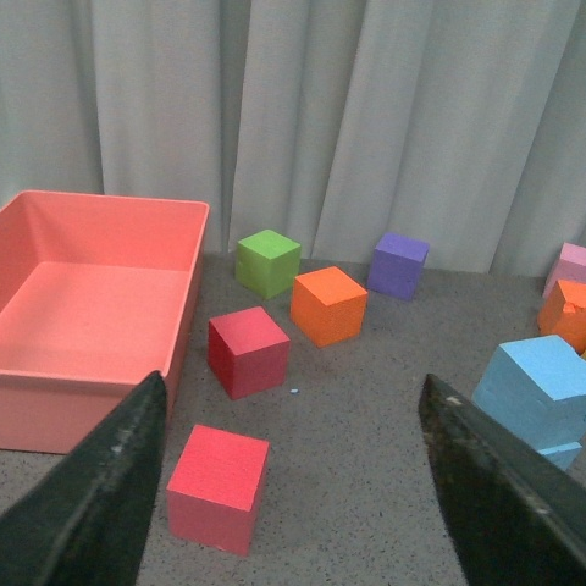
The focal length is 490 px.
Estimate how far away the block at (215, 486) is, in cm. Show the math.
Real size: about 8.0 cm
Edges: (202, 543), (229, 432)
Size in the image = sqrt((229 - 202)^2 + (543 - 432)^2) = 114 px
Distance from the camera = focal length * real size / size in the image = 490 * 8.0 / 114 = 34.4 cm
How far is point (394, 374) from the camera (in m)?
0.518
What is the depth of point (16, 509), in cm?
6.4
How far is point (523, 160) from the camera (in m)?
0.626
